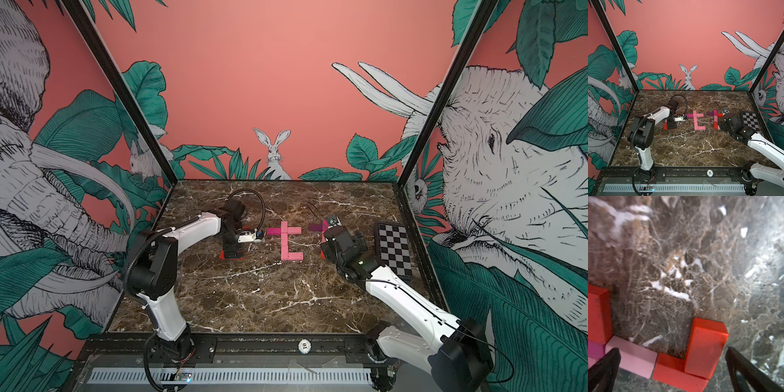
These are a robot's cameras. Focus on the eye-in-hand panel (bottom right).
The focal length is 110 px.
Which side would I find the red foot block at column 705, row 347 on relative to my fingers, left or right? right
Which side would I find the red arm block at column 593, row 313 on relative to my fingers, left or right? left
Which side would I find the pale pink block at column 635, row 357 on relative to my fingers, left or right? left
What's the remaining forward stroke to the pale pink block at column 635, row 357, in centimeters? 1.7
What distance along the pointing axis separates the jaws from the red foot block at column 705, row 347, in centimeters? 0.7
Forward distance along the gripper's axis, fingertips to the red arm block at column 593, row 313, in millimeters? 27
